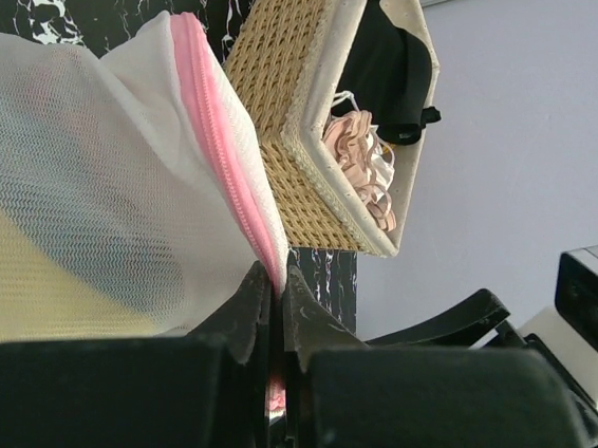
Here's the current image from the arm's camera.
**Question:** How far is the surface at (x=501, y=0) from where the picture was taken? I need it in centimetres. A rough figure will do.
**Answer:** 74 cm

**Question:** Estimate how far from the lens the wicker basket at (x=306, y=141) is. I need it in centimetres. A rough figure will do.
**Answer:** 37 cm

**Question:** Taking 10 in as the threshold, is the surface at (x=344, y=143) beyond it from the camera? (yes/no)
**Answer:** yes

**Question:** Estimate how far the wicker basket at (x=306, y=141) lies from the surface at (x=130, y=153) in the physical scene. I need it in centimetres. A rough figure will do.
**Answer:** 24 cm

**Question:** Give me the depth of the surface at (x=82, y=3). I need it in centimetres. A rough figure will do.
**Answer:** 36 cm

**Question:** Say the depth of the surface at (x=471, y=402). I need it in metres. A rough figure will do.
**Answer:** 0.03 m

